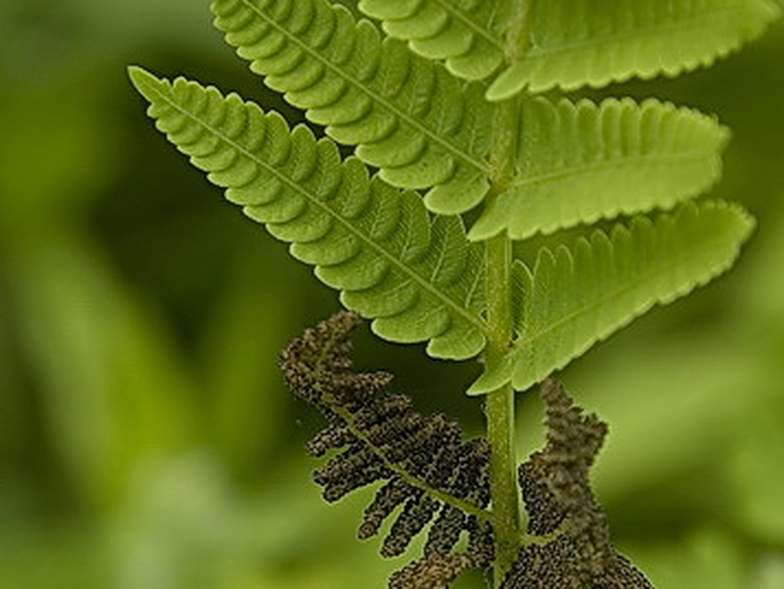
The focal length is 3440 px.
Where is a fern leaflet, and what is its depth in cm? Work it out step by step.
Location: (334, 216)
Endpoints: (132, 71), (484, 330)
Size in pixels = √((484 - 132)² + (330 - 71)²) = 437 px
Actual size ≈ 6.1 cm
Depth = focal length × actual size / size in pixels = 3440 × 6.1 / 437 = 48.0 cm
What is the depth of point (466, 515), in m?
0.482
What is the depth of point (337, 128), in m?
0.482
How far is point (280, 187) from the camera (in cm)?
47.4
